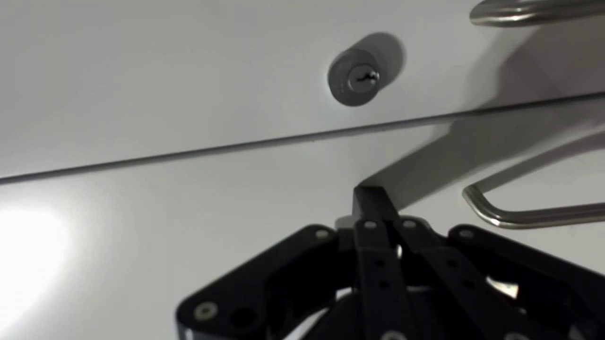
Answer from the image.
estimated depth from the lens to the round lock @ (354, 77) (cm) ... 14.7
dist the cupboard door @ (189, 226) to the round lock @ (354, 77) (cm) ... 11.4
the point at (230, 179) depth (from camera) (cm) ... 17.3
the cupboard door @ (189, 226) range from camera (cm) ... 18.5
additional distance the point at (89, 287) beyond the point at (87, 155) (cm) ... 3.5
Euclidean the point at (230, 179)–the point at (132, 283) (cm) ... 9.2
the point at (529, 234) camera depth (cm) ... 18.3
